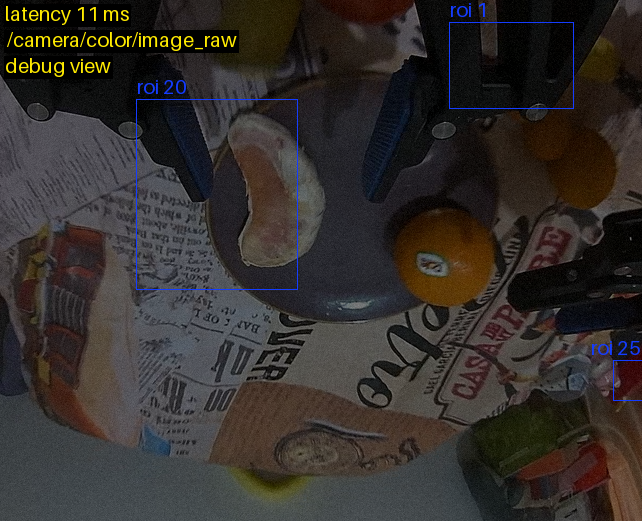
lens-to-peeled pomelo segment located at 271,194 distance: 18 cm.
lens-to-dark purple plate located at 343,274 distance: 25 cm.
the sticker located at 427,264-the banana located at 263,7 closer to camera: The banana.
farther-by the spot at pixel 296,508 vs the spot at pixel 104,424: 61 cm.
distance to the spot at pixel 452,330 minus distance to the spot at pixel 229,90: 15 cm.
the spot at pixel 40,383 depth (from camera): 31 cm.
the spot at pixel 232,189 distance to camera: 19 cm.
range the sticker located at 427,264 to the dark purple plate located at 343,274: 8 cm.
